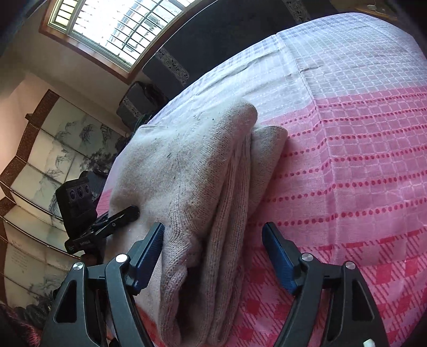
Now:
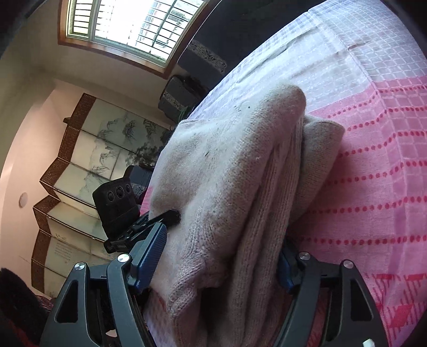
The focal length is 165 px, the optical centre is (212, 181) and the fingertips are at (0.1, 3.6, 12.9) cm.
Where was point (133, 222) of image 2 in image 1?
[94, 223]
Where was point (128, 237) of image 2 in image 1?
[92, 232]
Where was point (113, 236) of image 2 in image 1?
[75, 234]
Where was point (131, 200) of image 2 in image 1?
[90, 201]
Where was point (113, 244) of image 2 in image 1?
[75, 242]
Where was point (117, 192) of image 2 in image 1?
[78, 191]
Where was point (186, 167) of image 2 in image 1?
[147, 168]
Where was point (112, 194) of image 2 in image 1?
[74, 193]
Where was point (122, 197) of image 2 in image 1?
[82, 197]
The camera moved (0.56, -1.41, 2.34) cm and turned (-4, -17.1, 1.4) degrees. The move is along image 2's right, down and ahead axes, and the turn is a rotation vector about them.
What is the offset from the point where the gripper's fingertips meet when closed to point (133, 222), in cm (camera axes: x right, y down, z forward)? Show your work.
Match in image 1: (94, 223)
Lens distortion: too large to triangulate
Depth by eye ≈ 25.7 cm
Right of the camera ≈ -13.7 cm
Down from the camera ≈ 7.0 cm
Offset = (right, down, depth) − fingertips = (-13.7, 7.0, 25.7) − (0.1, 3.6, 12.9) = (-13.8, 3.4, 12.8) cm
Between the fingers? no
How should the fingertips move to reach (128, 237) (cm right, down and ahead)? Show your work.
Match in image 1: (92, 232)
Lens distortion: too large to triangulate
Depth by eye ≈ 18.6 cm
Right of the camera ≈ -11.0 cm
Down from the camera ≈ 7.2 cm
Offset = (right, down, depth) − fingertips = (-11.0, 7.2, 18.6) − (0.1, 3.6, 12.9) = (-11.1, 3.6, 5.7) cm
Between the fingers? no
